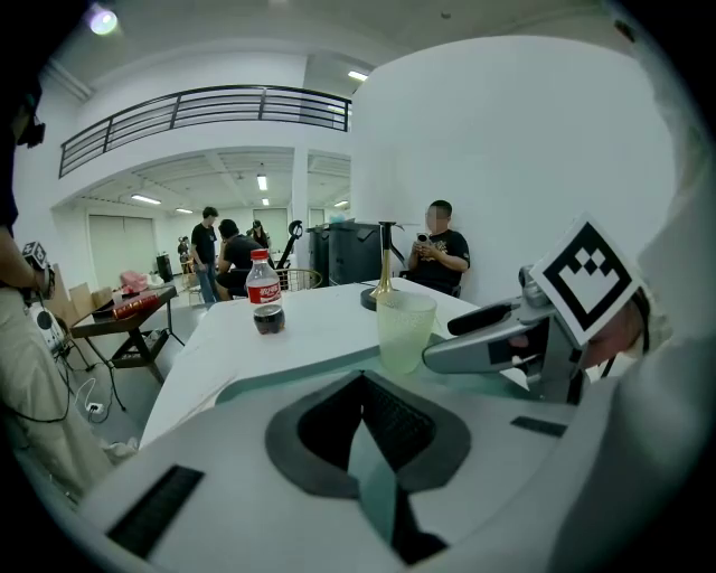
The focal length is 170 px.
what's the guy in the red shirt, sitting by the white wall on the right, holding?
His shirt is black, not red, and he's holding what looks like a phone.
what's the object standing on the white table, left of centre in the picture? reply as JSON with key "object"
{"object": "cola bottle"}
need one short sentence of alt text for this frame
Wrist-camera view of a gripper at a white table with a bottle and a cup, with people in the room behind.
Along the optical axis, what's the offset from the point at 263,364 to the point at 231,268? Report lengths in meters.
around 1.26 m
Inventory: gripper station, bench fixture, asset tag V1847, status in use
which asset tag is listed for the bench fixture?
V1847
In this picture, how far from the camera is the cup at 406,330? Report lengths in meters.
around 0.19 m
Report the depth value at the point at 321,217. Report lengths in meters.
around 5.61 m
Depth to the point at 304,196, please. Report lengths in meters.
around 2.39 m
